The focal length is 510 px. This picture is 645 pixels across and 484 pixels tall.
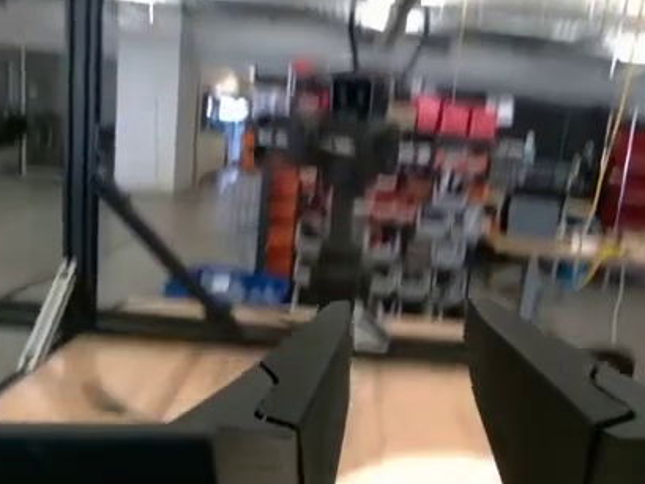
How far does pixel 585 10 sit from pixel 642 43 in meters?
0.572

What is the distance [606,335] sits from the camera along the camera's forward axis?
316.9cm

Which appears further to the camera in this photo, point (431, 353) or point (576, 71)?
point (576, 71)

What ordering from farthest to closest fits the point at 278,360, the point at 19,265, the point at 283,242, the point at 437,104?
the point at 19,265, the point at 283,242, the point at 437,104, the point at 278,360

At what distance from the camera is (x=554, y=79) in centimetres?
416.7

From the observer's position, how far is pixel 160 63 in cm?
462.5

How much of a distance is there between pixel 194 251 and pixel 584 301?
2.874 m

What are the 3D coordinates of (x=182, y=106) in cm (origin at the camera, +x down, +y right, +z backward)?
(-122.5, -125.8, -465.3)

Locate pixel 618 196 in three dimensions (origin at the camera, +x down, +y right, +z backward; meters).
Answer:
(-0.374, 2.429, -3.983)

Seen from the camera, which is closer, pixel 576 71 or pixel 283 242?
pixel 283 242

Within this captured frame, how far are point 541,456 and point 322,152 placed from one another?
1.471ft

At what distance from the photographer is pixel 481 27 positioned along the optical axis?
4.143 metres

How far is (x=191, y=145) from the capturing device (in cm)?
469.6

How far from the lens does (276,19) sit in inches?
177.16

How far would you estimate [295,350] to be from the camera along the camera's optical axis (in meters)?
0.078

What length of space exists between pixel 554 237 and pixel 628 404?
2475mm

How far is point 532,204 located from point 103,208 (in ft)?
6.585

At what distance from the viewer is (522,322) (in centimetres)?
8.9

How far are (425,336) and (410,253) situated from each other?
157.4 centimetres

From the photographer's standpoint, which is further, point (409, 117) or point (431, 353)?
point (409, 117)

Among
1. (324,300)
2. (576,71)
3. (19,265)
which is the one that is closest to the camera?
(324,300)

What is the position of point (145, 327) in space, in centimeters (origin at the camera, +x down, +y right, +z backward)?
(12.2, -25.2, -75.1)

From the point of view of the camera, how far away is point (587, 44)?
161.29 inches
